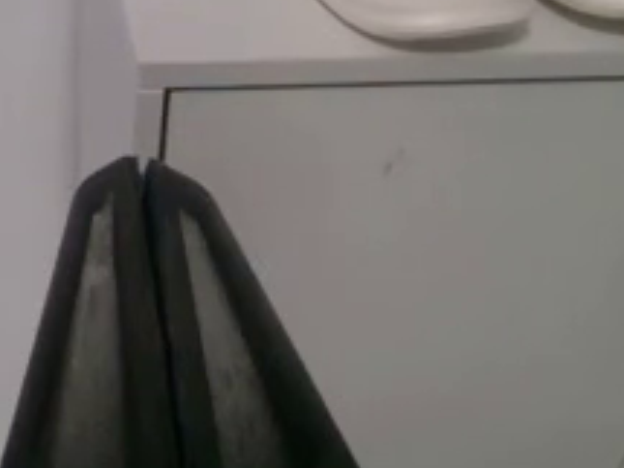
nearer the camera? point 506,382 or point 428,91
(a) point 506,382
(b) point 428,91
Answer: b
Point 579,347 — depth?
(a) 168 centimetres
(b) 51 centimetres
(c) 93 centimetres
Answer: b
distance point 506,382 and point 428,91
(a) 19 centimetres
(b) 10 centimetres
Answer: a
